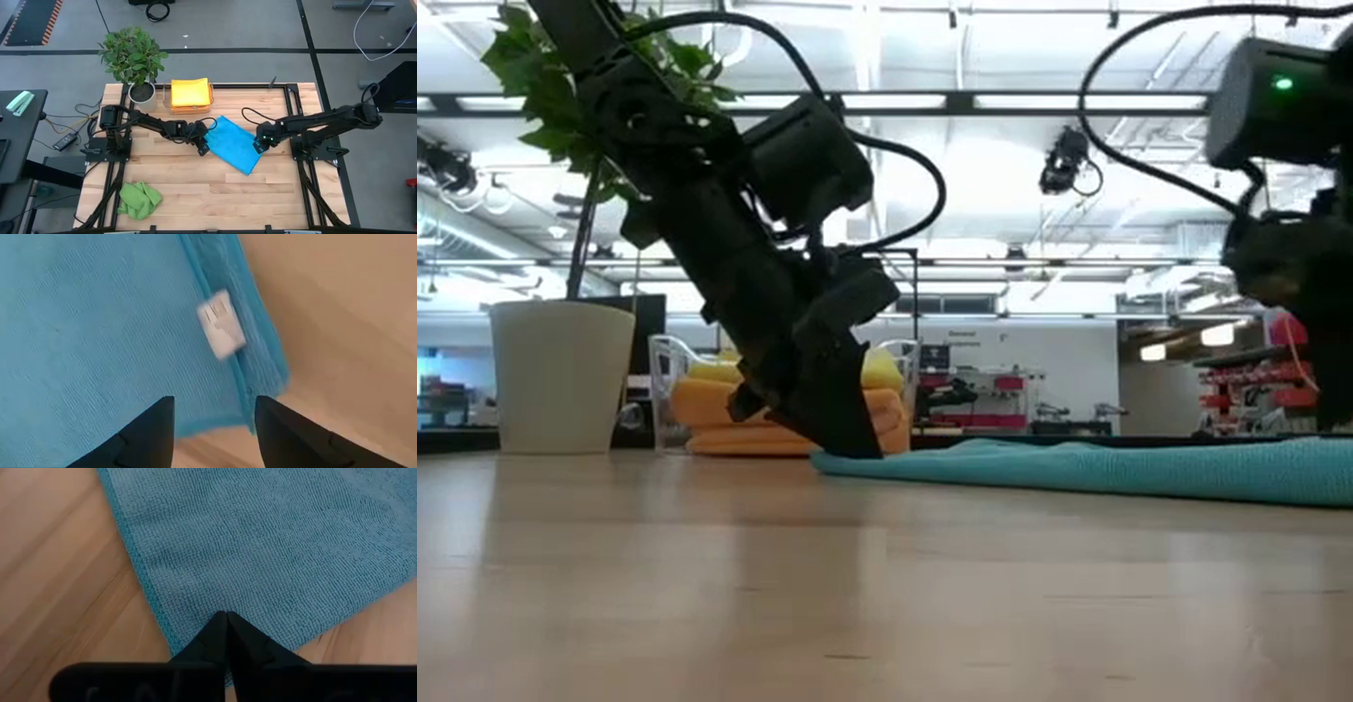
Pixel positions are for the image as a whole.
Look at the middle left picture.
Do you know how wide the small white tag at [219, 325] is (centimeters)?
1.6 centimeters
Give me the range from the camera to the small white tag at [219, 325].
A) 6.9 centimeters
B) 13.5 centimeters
B
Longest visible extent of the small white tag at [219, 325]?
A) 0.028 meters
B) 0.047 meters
A
